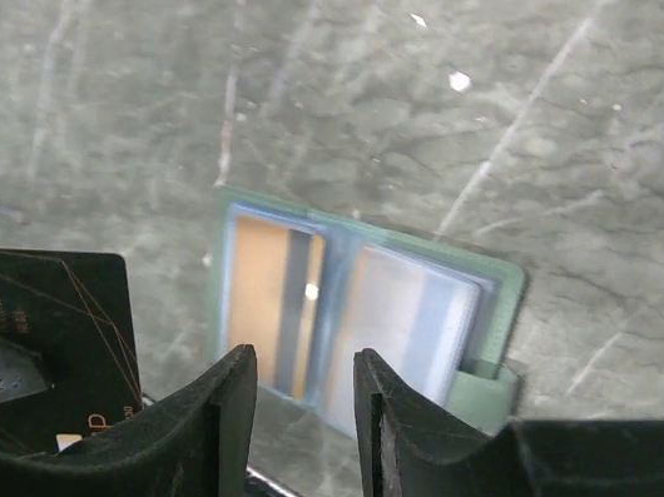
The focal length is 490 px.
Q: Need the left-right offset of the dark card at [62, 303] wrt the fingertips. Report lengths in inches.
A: 2.9 in to the left, more or less.
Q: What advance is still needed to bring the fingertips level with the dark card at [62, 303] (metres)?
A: 0.009 m in the pointing direction.
